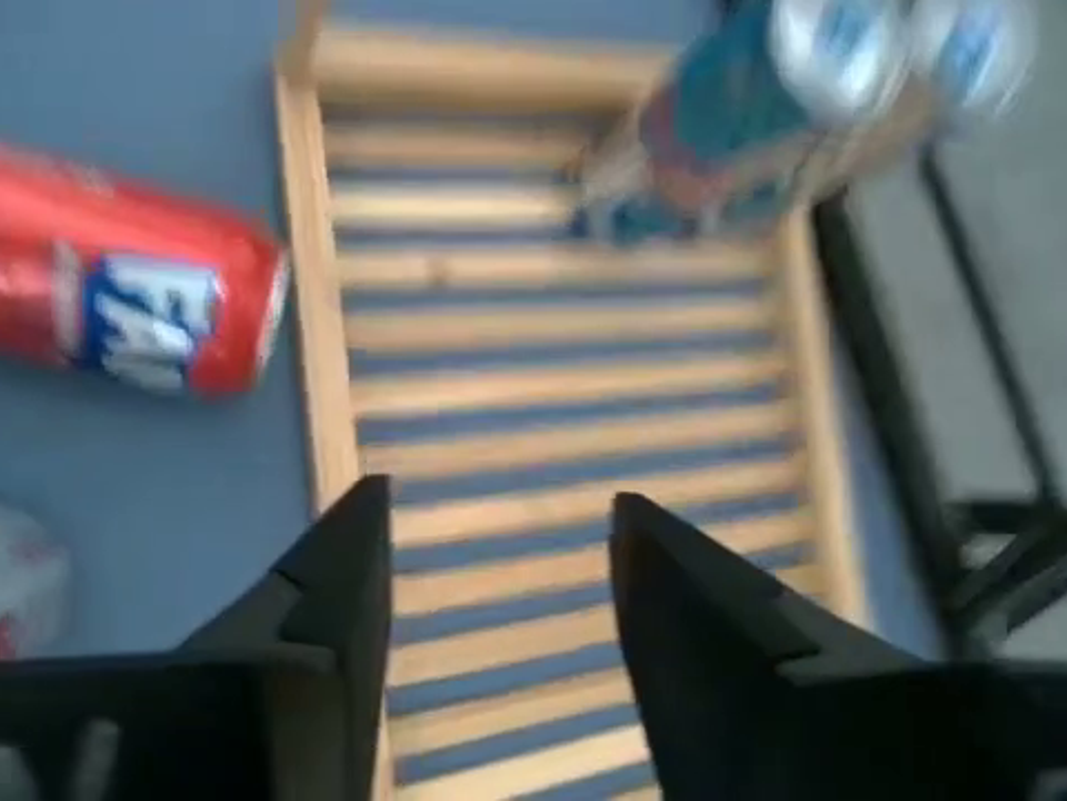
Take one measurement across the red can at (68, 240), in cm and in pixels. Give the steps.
Actual span ≈ 6.4 cm
Edges: (35, 360), (90, 167)
Span in pixels = sqrt((90 - 35)^2 + (360 - 167)^2) = 201 px
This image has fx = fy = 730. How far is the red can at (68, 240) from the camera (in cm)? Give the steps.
Depth = focal length * actual span / span in pixels = 730 * 6.4 / 201 = 23.2 cm
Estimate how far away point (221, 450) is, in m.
0.283
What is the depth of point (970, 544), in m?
0.363
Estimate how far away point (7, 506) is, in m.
0.255
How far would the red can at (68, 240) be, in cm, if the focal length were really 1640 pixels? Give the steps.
Depth = focal length * actual span / span in pixels = 1640 * 6.4 / 201 = 52.2 cm
